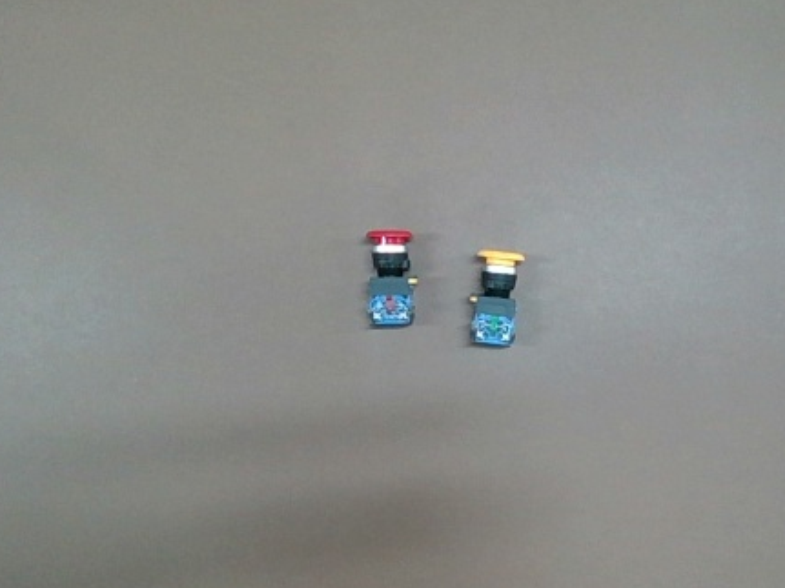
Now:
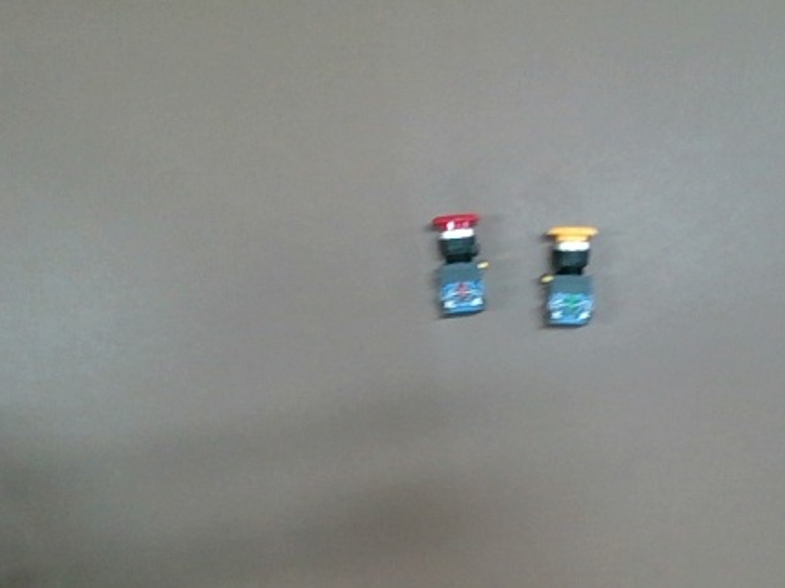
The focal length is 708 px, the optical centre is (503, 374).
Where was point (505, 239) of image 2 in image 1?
[437, 257]
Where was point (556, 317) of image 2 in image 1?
[480, 337]
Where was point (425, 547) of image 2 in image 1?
[338, 549]
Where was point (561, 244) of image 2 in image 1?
[490, 267]
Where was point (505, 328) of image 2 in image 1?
[430, 343]
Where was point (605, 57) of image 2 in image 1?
[547, 90]
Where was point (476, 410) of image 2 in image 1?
[397, 420]
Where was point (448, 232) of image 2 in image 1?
[381, 246]
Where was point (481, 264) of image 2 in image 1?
[412, 280]
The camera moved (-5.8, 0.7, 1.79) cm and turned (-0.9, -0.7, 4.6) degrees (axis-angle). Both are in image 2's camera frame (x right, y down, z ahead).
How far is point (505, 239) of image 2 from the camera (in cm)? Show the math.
In image 1: (437, 257)
Lens distortion: small
Without the rotation = (437, 257) rotated by (0.9, 0.7, -4.6) degrees = (436, 251)
Disparity in x = 436 - 505 = -69 px
Pixels from centre = 436 - 503 = -67 px
Depth = (focal length · move right - pixels from centre · move ahead) / disparity = (708 · (-5.8) - (-67) · 1.79) / (-69) = (-4106.4 - (-119.93)) / (-69) = -3986.47 / (-69) = 57.8 cm
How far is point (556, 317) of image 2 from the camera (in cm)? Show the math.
In image 1: (480, 337)
Lens distortion: small
Without the rotation = (480, 337) rotated by (0.9, 0.7, -4.6) degrees = (485, 327)
Disparity in x = 485 - 556 = -71 px
Pixels from centre = 485 - 503 = -18 px
Depth = (focal length · move right - pixels from centre · move ahead) / disparity = (708 · (-5.8) - (-18) · 1.79) / (-71) = (-4106.4 - (-32.22)) / (-71) = -4074.18 / (-71) = 57.4 cm
